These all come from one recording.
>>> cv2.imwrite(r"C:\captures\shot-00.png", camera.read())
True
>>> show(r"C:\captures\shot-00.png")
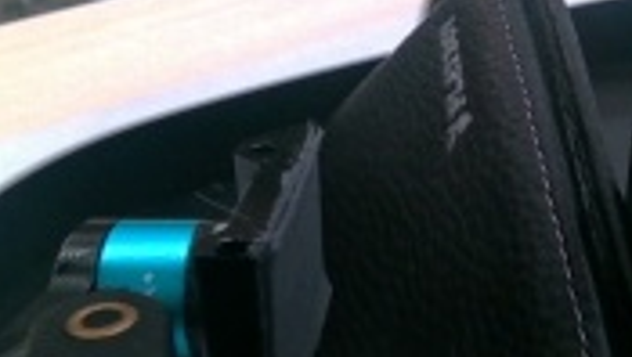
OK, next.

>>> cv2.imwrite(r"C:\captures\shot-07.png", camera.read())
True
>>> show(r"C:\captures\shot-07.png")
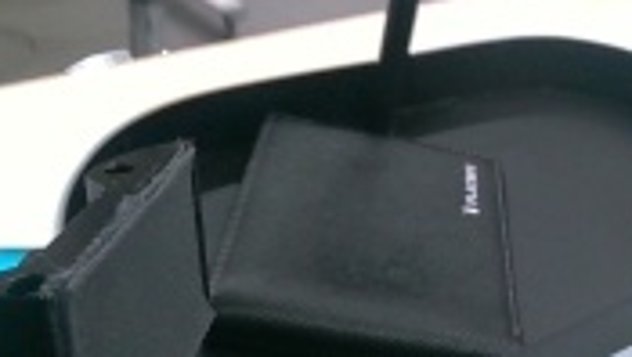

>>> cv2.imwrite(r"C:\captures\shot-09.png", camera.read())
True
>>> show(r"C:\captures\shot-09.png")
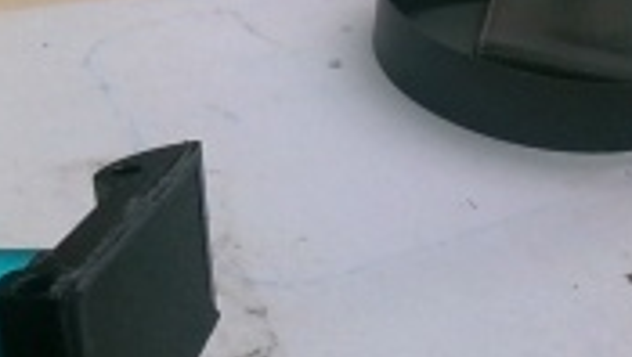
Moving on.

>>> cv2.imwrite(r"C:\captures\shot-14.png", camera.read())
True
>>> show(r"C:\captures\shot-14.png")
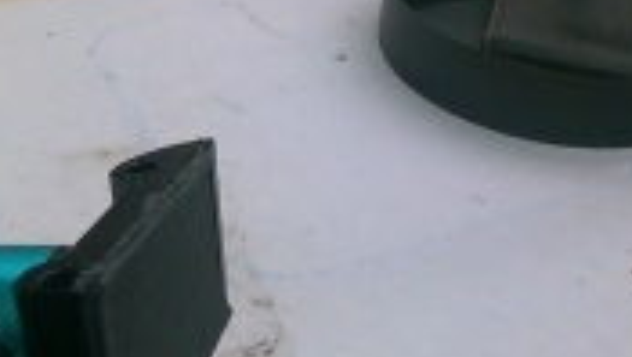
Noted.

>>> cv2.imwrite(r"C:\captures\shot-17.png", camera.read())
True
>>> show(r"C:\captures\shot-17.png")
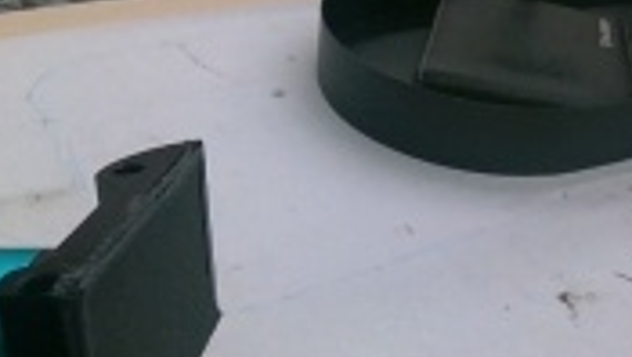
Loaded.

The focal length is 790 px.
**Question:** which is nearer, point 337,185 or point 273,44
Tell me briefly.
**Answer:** Closer: point 337,185

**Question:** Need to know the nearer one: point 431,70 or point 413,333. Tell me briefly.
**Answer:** It's point 413,333.

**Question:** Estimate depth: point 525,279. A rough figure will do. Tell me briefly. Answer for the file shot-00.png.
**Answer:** Somewhere near 10 cm.

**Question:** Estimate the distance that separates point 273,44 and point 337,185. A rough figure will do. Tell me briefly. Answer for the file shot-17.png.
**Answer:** approx 12 cm

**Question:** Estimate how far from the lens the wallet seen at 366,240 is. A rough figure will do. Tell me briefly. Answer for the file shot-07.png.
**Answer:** Depth: 26 cm.

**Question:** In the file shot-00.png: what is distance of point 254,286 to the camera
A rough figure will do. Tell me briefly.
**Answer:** Looks like 8 cm.

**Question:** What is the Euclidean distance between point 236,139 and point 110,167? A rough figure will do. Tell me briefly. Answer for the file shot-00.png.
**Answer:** About 3 cm, straight-line.

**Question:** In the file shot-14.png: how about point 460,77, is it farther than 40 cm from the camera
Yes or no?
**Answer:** No.

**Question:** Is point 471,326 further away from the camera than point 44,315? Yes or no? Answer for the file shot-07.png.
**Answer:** Yes.

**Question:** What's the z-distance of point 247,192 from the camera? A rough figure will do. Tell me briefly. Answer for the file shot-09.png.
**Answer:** About 26 cm.

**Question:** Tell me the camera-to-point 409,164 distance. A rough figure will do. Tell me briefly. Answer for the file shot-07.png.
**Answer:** Roughly 30 cm.

